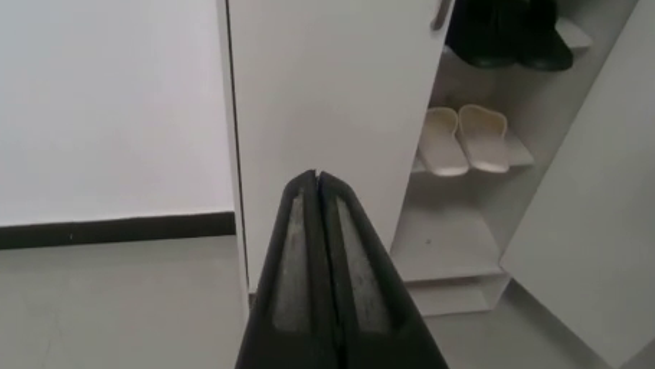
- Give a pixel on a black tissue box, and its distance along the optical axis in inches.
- I can't find the black tissue box in this picture.
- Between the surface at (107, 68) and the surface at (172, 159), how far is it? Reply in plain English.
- Measured in 3D, the distance from the surface at (172, 159) to the surface at (107, 68) is 7.5 inches.
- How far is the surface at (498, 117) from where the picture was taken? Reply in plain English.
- From the look of it, the surface at (498, 117) is 28.8 inches from the camera.
